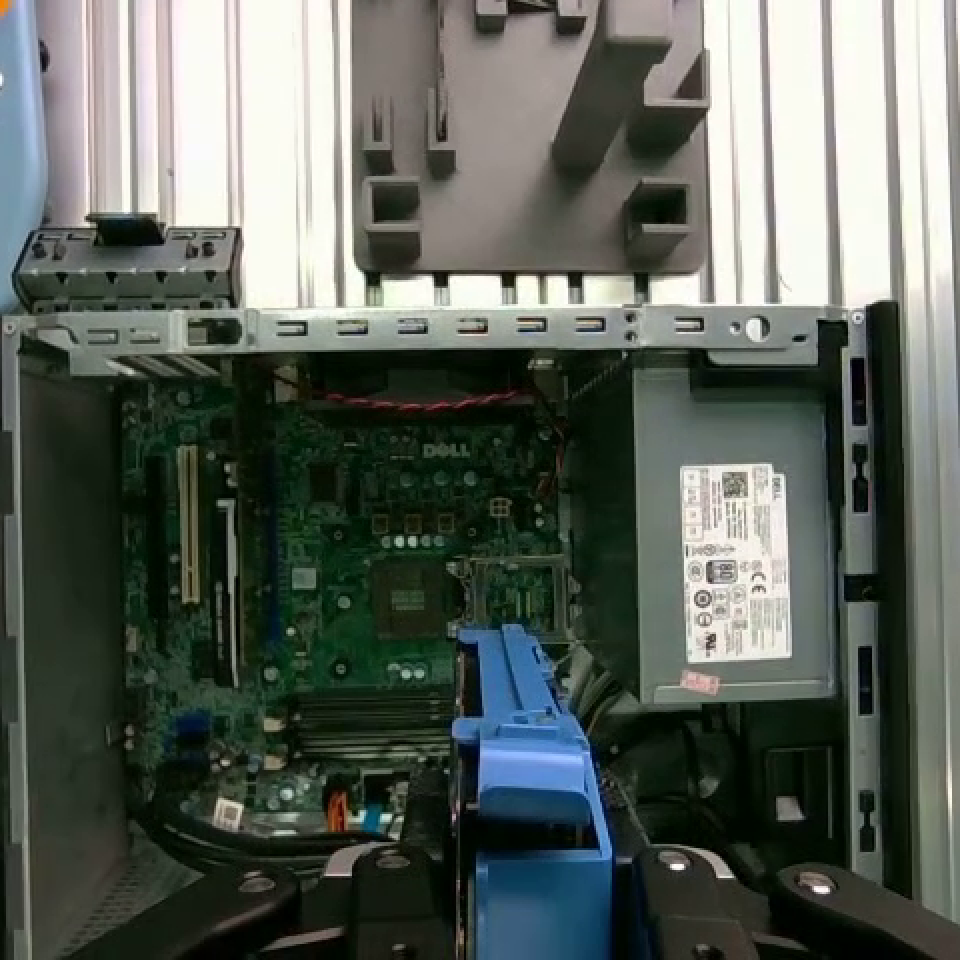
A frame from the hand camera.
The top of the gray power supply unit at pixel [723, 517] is 16.7 centimeters above the table.
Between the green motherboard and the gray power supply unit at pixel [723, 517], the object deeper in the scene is the green motherboard.
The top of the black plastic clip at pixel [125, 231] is 13.8 centimeters above the table.
